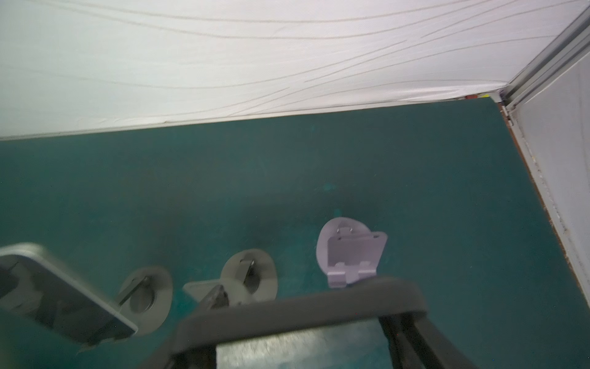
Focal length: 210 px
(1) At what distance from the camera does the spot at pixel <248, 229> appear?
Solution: 12.7in
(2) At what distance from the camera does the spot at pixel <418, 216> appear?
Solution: 12.2in
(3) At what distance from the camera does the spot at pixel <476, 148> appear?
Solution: 13.3in
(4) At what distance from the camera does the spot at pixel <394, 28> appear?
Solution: 10.9in
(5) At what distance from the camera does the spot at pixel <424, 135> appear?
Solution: 13.9in
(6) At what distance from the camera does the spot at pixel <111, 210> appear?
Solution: 13.8in
